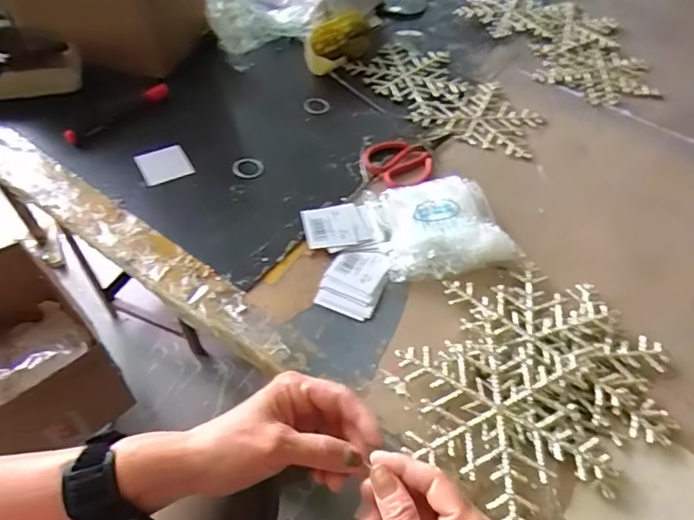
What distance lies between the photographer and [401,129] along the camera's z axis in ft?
2.17

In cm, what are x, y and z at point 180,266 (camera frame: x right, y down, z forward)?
(-16.6, 0.7, 50.6)

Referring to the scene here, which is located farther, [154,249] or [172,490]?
[154,249]

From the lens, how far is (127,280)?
3.942 ft

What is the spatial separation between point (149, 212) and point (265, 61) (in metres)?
0.36

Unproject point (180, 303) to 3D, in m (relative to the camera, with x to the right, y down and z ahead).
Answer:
(-0.161, 0.043, 0.487)

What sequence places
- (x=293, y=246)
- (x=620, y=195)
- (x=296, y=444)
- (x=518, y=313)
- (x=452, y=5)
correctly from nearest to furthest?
(x=296, y=444) < (x=518, y=313) < (x=293, y=246) < (x=620, y=195) < (x=452, y=5)

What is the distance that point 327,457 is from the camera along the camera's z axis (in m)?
0.31

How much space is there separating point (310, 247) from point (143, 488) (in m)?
0.28

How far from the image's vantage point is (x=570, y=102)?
744mm

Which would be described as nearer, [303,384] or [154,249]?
[303,384]

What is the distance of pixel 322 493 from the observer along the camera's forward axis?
1.02 metres

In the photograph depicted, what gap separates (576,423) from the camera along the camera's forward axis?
41.0 centimetres

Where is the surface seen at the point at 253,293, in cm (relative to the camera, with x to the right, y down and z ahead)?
(-9.1, 3.3, 49.0)

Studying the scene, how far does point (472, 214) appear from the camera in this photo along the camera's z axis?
53.7 centimetres

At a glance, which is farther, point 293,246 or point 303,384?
point 293,246

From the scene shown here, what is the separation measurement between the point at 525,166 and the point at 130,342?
3.347 ft

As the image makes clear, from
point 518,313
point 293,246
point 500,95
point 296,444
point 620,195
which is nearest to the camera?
point 296,444

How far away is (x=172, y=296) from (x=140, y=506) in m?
0.21

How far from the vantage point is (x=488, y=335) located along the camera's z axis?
1.481 ft

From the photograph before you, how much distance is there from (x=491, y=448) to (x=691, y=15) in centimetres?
98.2

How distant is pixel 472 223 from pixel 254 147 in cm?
28.4

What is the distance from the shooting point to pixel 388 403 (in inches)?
16.66
